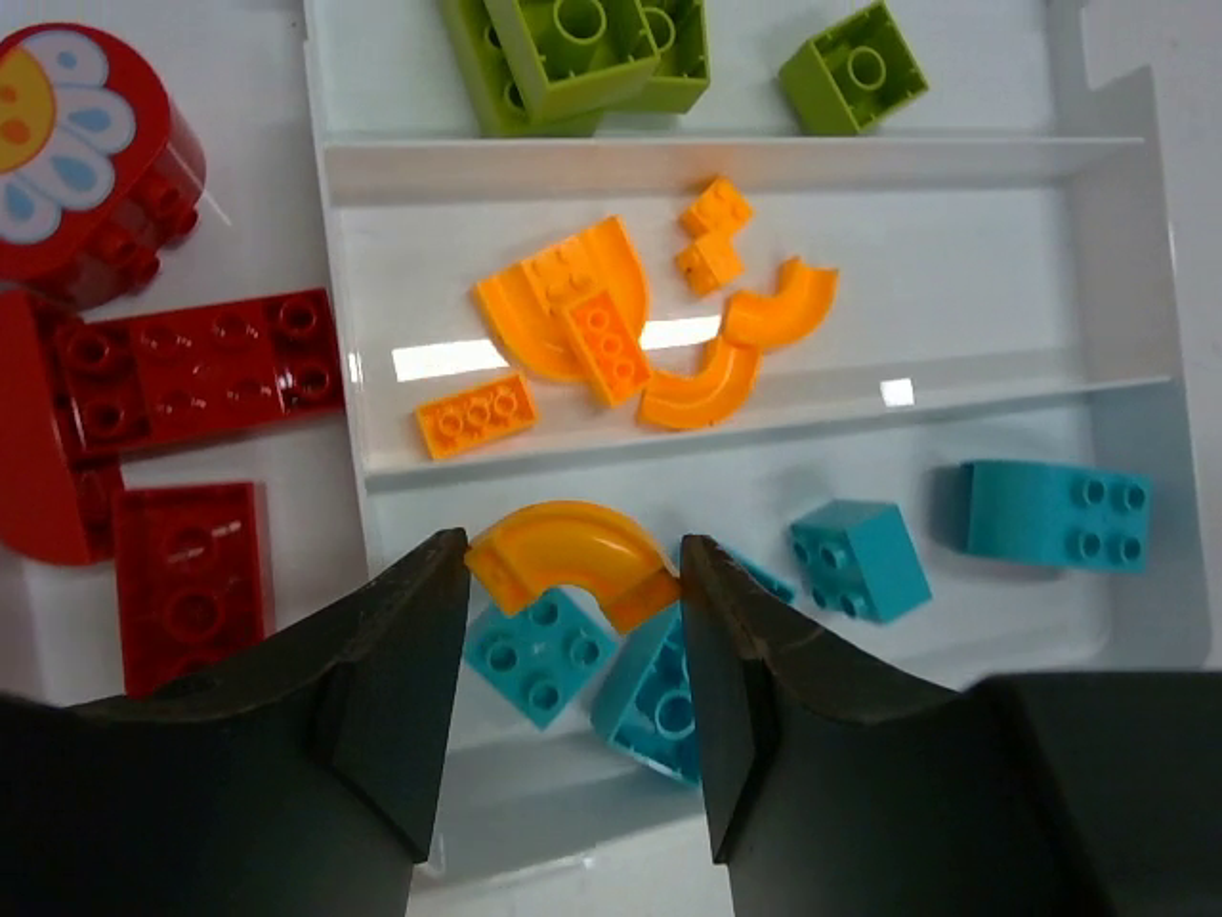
the teal bricks width: 1.3 in
the divider z distance from camera: 10.1 in
camera range to the tray: 9.0 in
camera depth of the teal bricks: 7.9 in
